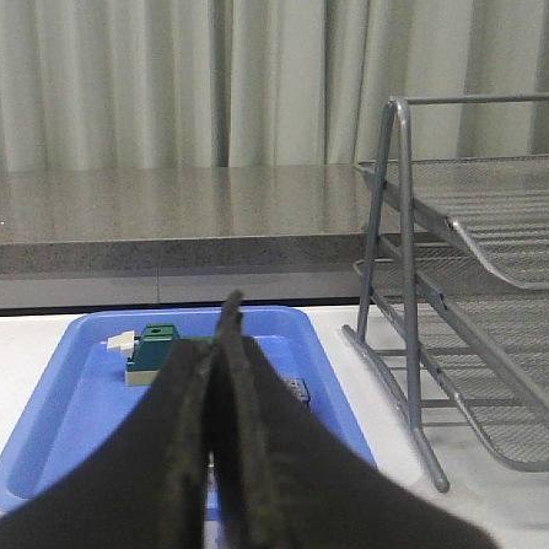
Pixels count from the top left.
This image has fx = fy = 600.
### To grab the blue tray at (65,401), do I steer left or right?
left

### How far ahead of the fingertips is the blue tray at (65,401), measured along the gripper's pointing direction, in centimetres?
35.2

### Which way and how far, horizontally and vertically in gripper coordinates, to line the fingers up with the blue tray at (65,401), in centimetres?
12.3 to the left, 24.4 down

